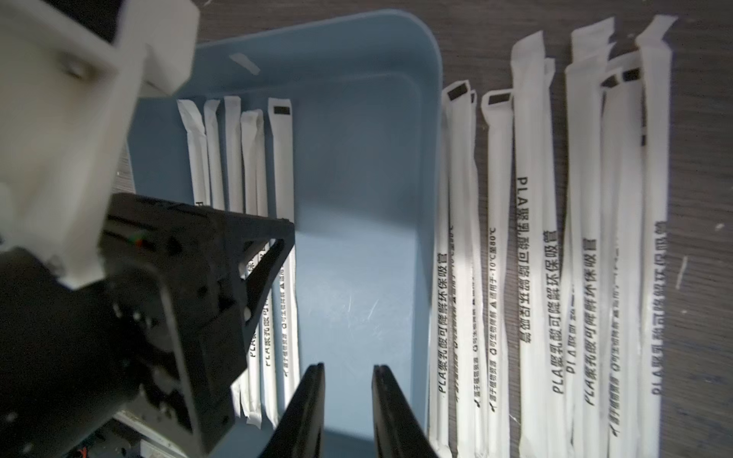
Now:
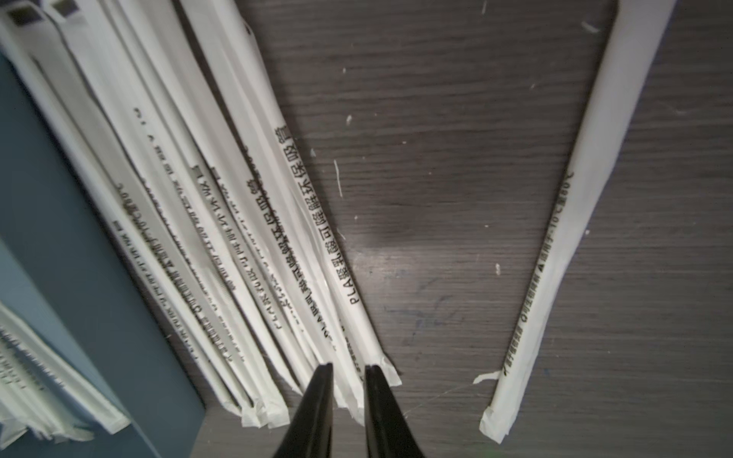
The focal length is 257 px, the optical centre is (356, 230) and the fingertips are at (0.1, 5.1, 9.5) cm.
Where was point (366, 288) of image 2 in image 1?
[667, 382]
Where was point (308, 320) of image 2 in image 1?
[603, 395]
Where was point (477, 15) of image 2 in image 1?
out of view
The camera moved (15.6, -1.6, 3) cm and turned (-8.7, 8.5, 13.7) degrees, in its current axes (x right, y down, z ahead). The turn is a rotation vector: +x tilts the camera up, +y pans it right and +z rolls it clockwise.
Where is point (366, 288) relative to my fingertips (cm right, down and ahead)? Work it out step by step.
Same point in image 1: (667, 382)
Lens distortion: small
With the camera's turn undone = (667, 382) rotated by (8.7, -8.5, -13.7) degrees = (592, 259)
Parallax in x = 592 - 366 = 226 px
Pixels from centre = 592 - 356 = 236 px
Depth = (focal length × move right - pixels from centre × move ahead) / parallax = (257 × 15.6 - 236 × 3) / 226 = (4009.2 - 708) / 226 = 3301.2 / 226 = 14.6 cm
Right of the camera ≈ 0.6 cm
Down from the camera ≈ 3.1 cm
From the fingertips = (right, down, depth) - fingertips = (0.6, 3.1, 14.6) - (0.1, 5.1, 9.5) = (0.5, -2.0, 5.1) cm
Between the fingers? no
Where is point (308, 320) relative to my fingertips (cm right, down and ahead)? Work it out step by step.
Same point in image 1: (603, 395)
Lens distortion: small
With the camera's turn undone = (603, 395) rotated by (8.7, -8.5, -13.7) degrees = (548, 283)
Parallax in x = 548 - 308 = 240 px
Pixels from centre = 548 - 356 = 192 px
Depth = (focal length × move right - pixels from centre × move ahead) / parallax = (257 × 15.6 - 192 × 3) / 240 = (4009.2 - 576) / 240 = 3433.2 / 240 = 14.3 cm
Right of the camera ≈ -2.7 cm
Down from the camera ≈ 4.7 cm
From the fingertips = (right, down, depth) - fingertips = (-2.7, 4.7, 14.3) - (0.1, 5.1, 9.5) = (-2.8, -0.4, 4.8) cm
Between the fingers? no
